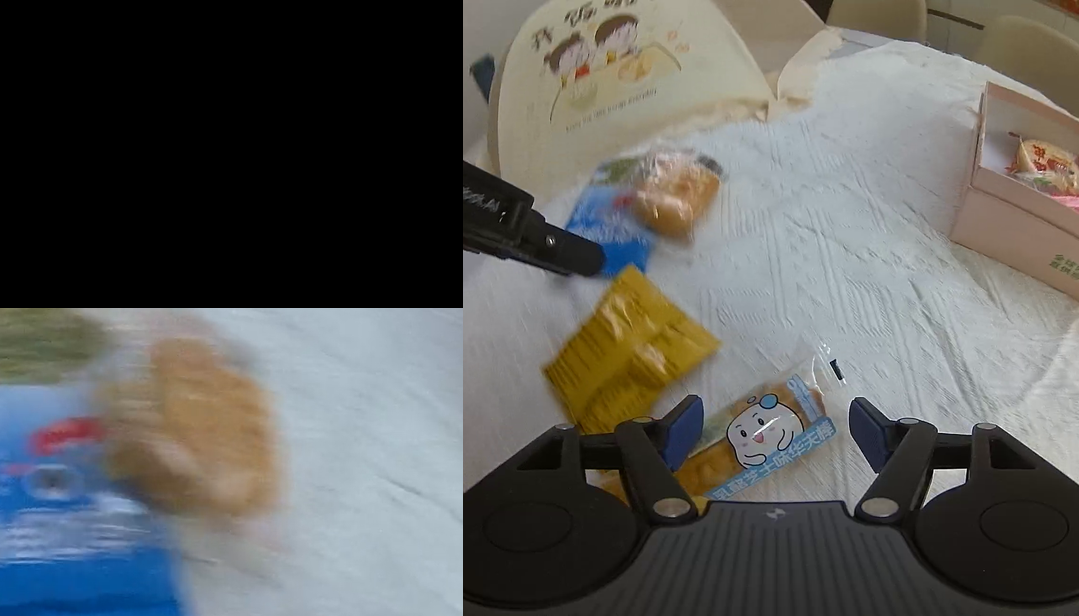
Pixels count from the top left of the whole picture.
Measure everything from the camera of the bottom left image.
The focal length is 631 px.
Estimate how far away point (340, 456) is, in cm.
27.0
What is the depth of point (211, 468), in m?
0.21
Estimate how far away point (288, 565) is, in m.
0.24
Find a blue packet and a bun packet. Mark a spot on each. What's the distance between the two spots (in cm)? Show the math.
Blue packet: pixel (34, 482), depth ≈ 19.7 cm
Bun packet: pixel (196, 431), depth ≈ 21.2 cm
Offset across the image ≈ 5.5 cm
Depth offset = 21.2 − 19.7 = 1.5 cm
Distance = √(offset across the image² + depth offset²) = √(5.5² + 1.5²) = 5.7 cm
